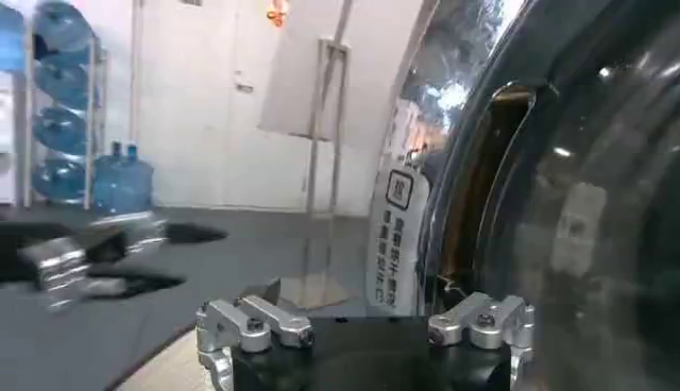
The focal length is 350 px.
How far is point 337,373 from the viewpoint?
0.116 meters

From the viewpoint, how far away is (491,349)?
12.4 cm

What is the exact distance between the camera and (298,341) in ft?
0.408

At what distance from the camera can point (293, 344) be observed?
0.411 feet

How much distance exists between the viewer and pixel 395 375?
0.115 meters
